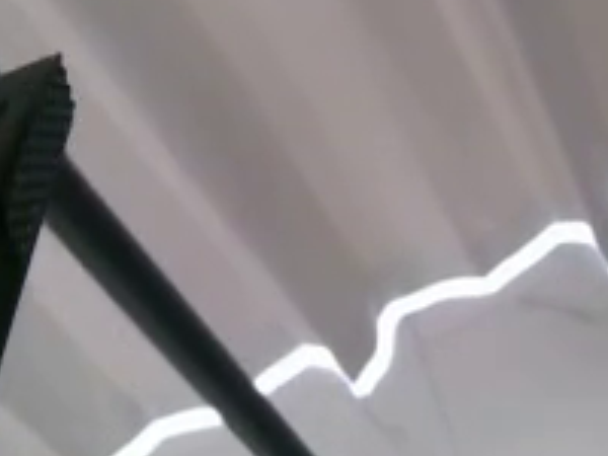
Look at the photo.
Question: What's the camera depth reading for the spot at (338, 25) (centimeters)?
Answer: 121

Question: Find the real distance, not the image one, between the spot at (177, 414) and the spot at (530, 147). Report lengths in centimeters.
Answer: 69

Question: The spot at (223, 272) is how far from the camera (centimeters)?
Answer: 142

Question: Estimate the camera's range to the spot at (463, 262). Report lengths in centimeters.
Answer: 152

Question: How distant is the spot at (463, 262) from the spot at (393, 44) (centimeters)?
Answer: 42

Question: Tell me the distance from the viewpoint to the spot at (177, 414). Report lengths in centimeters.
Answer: 160

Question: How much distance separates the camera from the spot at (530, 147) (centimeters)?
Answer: 138

